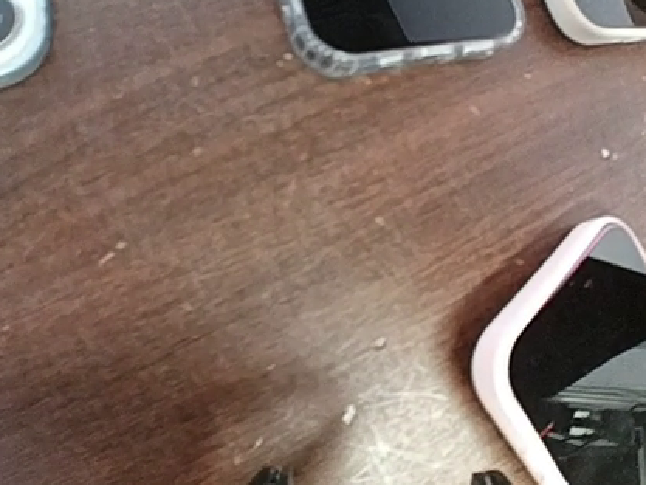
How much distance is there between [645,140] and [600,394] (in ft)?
0.322

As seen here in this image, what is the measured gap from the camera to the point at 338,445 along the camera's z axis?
0.124 metres

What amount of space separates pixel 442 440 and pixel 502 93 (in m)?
0.104

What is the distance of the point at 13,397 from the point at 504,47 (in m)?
0.164

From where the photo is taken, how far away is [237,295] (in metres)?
0.122

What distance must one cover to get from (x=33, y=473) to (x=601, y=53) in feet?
0.728

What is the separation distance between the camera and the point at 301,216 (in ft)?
0.422

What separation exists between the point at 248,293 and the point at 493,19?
0.106 meters

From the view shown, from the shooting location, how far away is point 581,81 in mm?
161

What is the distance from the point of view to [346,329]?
0.422 feet

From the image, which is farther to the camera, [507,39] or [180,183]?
[507,39]

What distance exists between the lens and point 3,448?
0.103 m

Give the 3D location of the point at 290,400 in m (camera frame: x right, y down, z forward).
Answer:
(-0.008, 0.038, 0.123)

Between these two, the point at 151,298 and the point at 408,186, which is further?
the point at 408,186

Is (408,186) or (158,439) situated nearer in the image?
(158,439)

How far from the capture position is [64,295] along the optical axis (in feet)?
0.365

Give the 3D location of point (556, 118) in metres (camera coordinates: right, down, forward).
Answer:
(0.076, -0.040, 0.155)

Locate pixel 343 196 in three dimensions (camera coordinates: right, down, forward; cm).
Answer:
(0.5, -1.2, 13.2)

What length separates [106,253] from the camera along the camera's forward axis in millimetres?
115

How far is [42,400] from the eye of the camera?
4.21 inches
